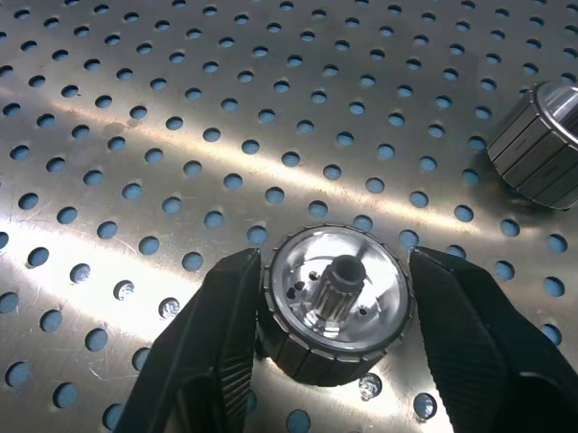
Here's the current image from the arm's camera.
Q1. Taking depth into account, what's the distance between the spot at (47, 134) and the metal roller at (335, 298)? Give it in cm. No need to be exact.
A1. 13

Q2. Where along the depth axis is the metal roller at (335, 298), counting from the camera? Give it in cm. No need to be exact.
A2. 9

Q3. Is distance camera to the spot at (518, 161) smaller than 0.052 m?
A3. no

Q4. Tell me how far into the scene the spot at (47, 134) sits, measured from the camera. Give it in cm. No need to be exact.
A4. 14

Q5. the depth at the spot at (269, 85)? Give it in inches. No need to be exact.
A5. 6

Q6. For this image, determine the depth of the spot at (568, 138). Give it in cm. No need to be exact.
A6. 11

